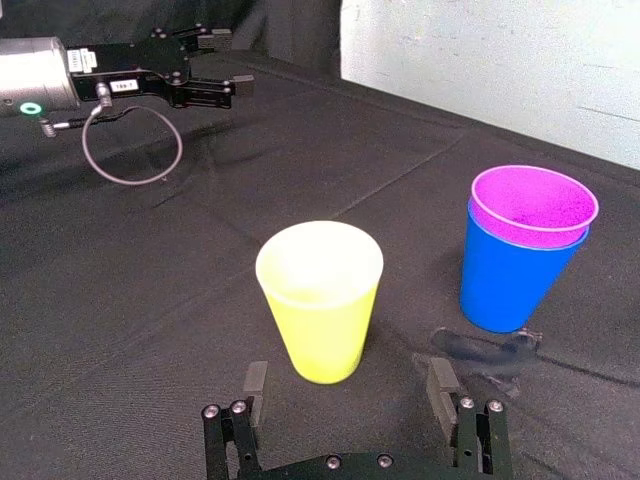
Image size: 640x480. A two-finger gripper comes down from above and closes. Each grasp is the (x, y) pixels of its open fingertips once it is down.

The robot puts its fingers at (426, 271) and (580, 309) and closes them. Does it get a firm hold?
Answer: No

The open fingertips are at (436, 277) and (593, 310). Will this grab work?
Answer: No

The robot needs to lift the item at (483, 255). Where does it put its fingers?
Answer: [[446, 216], [598, 259]]

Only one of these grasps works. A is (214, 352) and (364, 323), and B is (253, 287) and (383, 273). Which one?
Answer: B

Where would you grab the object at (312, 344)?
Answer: [[243, 305], [398, 293]]

